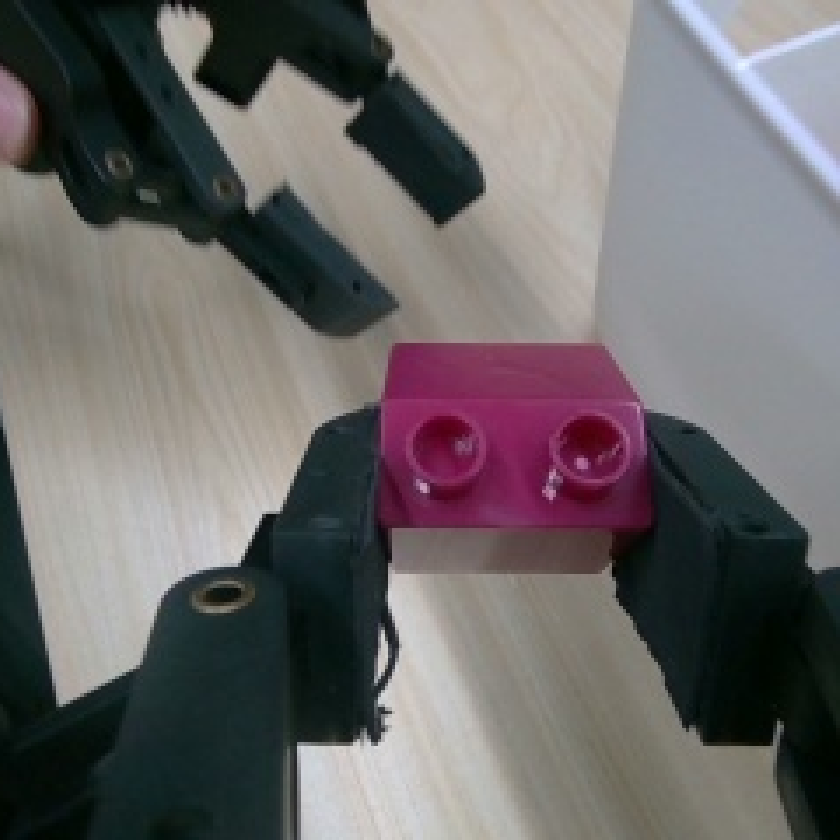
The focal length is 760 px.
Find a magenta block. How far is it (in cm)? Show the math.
Pixel: (512, 418)
Edge pixels: (383, 437), (642, 437)
Span in pixels = 642 − 383 = 259 px
True span ≈ 3.1 cm
Depth = focal length × true span / span in pixels = 760 × 3.1 / 259 = 9.1 cm
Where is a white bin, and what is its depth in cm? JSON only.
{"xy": [789, 334], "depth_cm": 15.0}
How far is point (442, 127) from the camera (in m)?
0.21
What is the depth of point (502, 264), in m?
0.30
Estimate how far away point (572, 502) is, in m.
0.09
